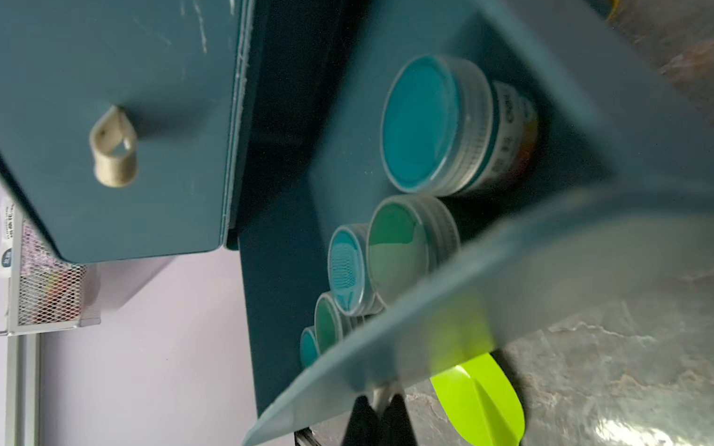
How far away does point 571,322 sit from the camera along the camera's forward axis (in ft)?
0.52

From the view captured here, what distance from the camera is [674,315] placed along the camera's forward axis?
123 millimetres

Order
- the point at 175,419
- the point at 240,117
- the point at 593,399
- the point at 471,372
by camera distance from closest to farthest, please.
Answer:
1. the point at 240,117
2. the point at 593,399
3. the point at 471,372
4. the point at 175,419

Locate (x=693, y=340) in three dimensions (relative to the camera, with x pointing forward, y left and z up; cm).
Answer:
(11.8, -13.5, -4.4)

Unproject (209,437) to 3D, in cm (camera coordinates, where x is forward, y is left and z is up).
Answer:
(55.0, 25.6, -35.0)

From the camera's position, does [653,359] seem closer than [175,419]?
Yes

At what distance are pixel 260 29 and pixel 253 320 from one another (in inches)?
5.45

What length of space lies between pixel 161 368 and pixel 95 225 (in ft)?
1.66

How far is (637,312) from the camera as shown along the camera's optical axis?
0.437ft

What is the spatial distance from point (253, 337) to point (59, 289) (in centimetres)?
37.5

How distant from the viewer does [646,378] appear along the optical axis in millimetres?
131

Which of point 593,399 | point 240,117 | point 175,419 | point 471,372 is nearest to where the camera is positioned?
point 240,117

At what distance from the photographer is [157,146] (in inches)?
4.85

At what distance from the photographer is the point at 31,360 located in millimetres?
468

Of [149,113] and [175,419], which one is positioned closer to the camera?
[149,113]

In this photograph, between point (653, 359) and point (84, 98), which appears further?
point (653, 359)

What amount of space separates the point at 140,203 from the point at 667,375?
0.24 m

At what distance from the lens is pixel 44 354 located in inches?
19.22

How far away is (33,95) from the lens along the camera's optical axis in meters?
0.10

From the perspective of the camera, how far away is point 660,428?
0.13 meters

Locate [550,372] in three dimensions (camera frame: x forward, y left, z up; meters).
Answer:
(0.168, -0.108, -0.078)

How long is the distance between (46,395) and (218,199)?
56.6 centimetres

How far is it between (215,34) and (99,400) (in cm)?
62.4
